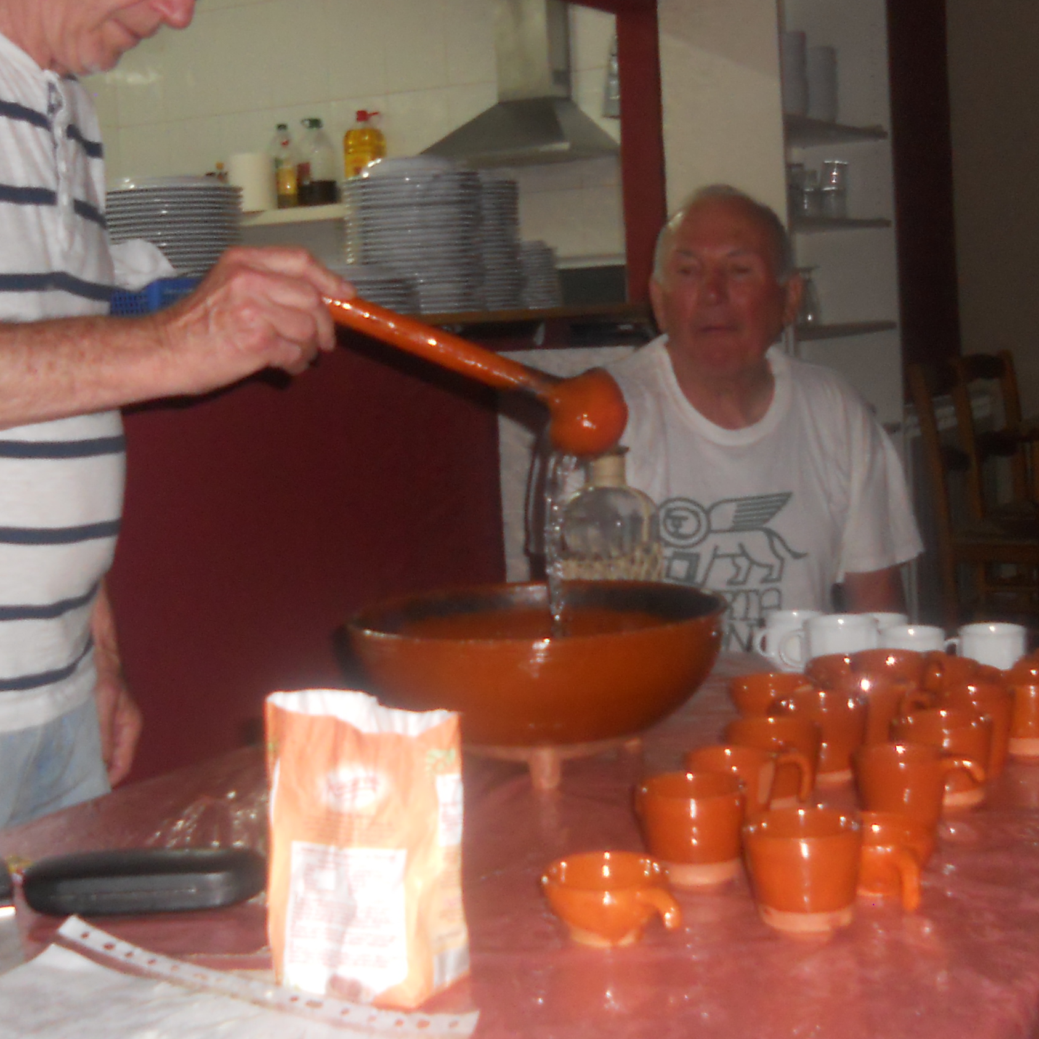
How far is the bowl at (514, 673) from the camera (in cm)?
153.1
